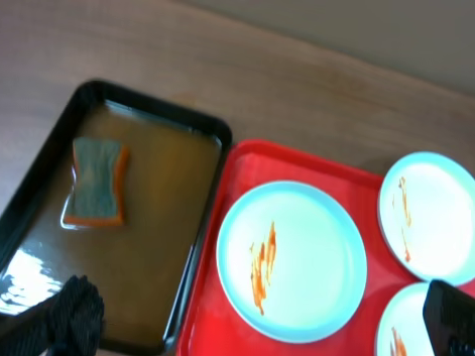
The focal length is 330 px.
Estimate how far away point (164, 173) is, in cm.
39.4
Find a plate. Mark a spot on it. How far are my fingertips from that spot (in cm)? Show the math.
Where the fingertips would meet: at (258, 298), depth: about 9.5 cm
Plate: at (314, 281), depth: about 39.3 cm
Forward = object depth - fingertip depth = 39.3 - 9.5 = 29.8 cm
Right of the fingertips: about 6.4 cm
Down from the fingertips: about 8.6 cm
Straight-line distance = sqrt(forward^2 + right^2 + down^2) = sqrt(29.8^2 + 6.4^2 + 8.6^2) = 31.7 cm
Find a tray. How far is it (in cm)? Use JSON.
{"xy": [219, 339], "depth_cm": 34.3}
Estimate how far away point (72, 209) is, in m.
0.328
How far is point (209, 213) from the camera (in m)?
0.382
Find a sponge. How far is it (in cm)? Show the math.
Position in the image: (101, 155)
Edge pixels: (93, 226), (99, 139)
Span in the image = sqrt((99 - 93)^2 + (226 - 139)^2) = 87 px
True span: about 9.5 cm
Distance = focal length * true span / span in the image = 330 * 9.5 / 87 = 36.0 cm
